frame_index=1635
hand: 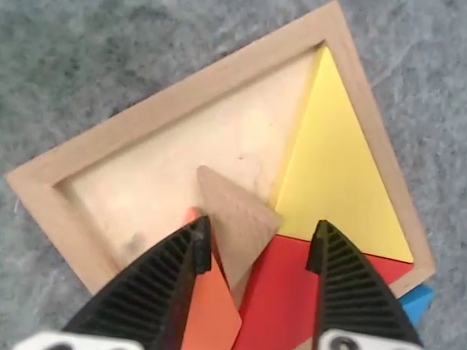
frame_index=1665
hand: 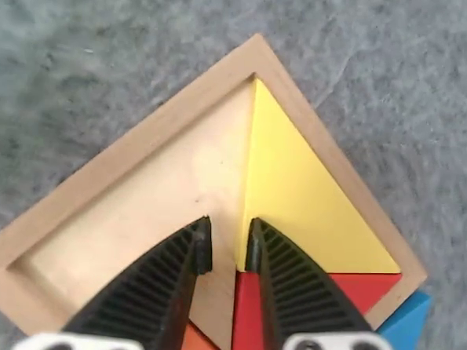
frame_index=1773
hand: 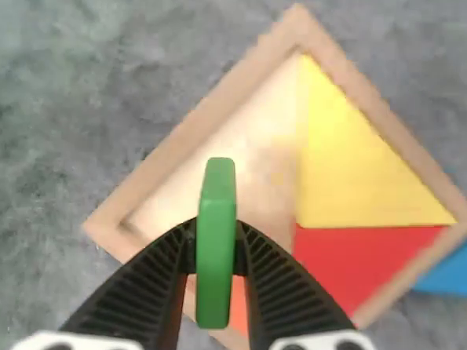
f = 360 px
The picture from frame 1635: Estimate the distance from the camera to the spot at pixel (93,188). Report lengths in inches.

Looks like 5.0 in.

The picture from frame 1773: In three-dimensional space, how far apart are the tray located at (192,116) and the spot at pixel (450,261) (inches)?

roughly 5.5 in

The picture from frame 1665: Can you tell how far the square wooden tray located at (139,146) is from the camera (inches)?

It's about 5.0 in away.

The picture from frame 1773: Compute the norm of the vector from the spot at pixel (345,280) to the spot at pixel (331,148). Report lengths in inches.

Best guess: 2.4 in.

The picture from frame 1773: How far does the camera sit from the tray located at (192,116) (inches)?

Close to 5.8 in.

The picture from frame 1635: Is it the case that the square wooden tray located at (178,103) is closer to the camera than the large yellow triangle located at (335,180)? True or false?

true

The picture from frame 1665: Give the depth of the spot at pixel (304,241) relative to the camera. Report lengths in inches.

5.6 in.

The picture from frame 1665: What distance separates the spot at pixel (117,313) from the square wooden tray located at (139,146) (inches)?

roughly 2.4 in

